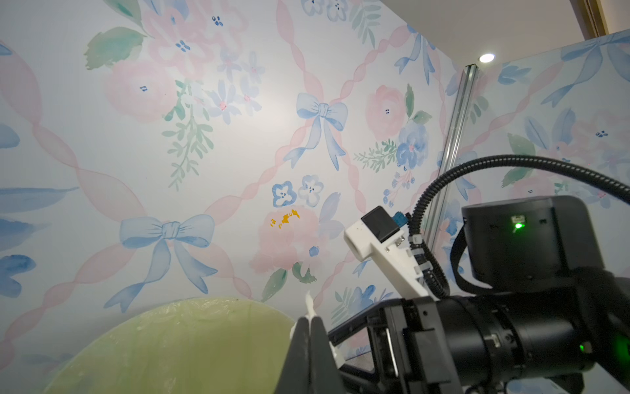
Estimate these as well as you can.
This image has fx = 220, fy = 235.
Operator: the depth at the spot at pixel (332,36) in meters? Answer in JSON.
Robot: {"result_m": 0.497}
Operator: What's the depth of the spot at pixel (394,133) in this frame in meters? Answer in JSON.
Robot: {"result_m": 0.641}
Operator: Along the viewing direction, how far away is the spot at pixel (450,342) in meters? Answer in JSON.
Robot: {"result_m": 0.153}
Operator: What's the range from the camera to the spot at pixel (324,23) in meters? Answer in JSON.
Robot: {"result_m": 0.484}
